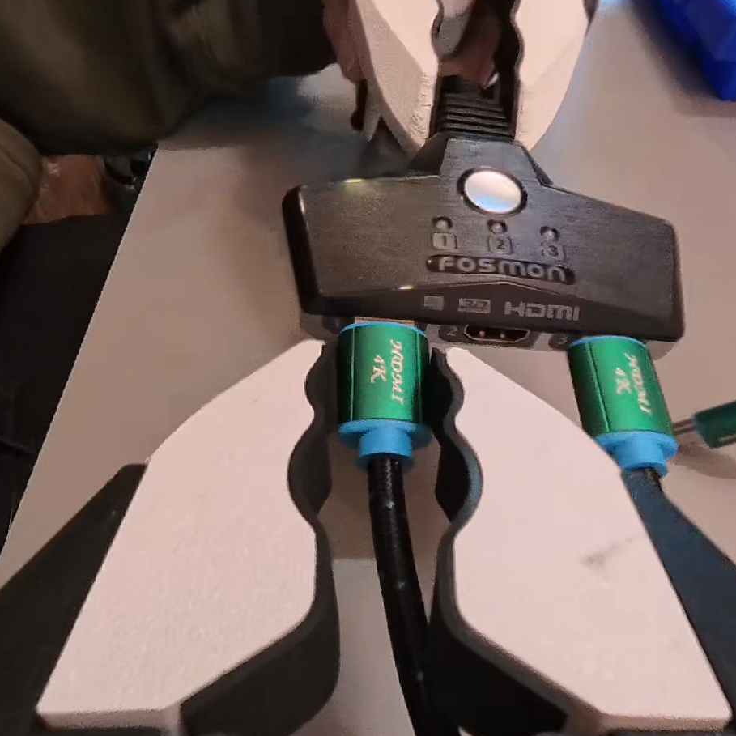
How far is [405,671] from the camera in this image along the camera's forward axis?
10.6 cm

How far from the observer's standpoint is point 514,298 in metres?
0.145

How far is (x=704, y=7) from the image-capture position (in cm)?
38.2

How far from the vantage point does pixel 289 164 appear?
1.098ft

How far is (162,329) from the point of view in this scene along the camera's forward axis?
0.873 ft

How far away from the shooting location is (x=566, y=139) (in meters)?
0.364

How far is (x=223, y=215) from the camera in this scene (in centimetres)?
30.9

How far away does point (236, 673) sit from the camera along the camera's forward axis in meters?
0.066
